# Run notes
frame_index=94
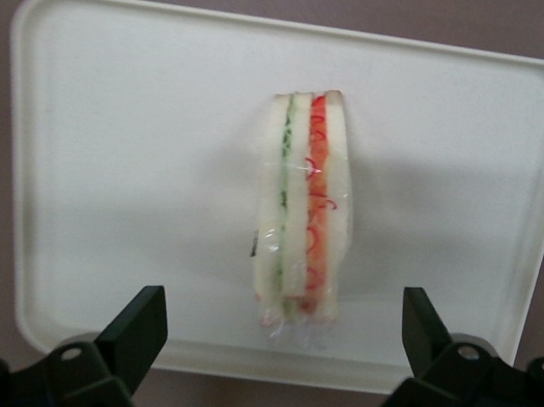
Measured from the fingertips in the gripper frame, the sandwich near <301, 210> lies 4 millimeters right, 17 millimeters up and 61 millimeters forward.
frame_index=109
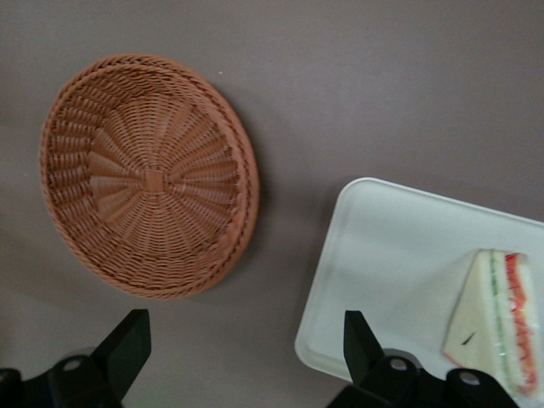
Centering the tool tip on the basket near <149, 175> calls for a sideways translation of 151 millimeters left.
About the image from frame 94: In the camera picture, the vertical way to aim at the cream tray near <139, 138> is up.
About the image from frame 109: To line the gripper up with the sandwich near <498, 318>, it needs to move 243 millimeters right.
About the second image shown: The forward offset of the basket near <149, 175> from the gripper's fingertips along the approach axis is 282 millimeters.
